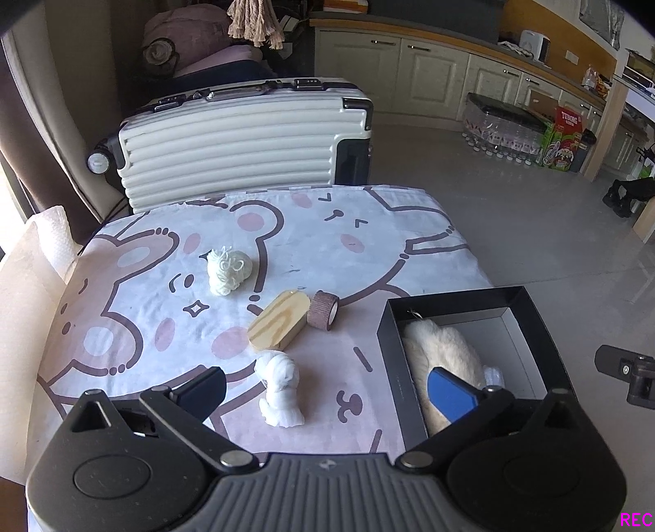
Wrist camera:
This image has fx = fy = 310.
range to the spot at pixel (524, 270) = 71 centimetres
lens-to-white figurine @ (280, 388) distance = 28 centimetres
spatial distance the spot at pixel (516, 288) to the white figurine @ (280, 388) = 32 centimetres
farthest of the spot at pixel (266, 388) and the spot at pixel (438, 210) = The spot at pixel (438, 210)
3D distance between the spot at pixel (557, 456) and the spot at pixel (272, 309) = 33 centimetres
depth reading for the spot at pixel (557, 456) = 5 centimetres
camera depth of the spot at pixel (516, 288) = 34 centimetres
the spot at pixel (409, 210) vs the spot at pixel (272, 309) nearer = The spot at pixel (272, 309)
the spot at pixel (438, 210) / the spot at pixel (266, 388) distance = 45 centimetres
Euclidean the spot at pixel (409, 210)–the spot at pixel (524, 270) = 44 centimetres
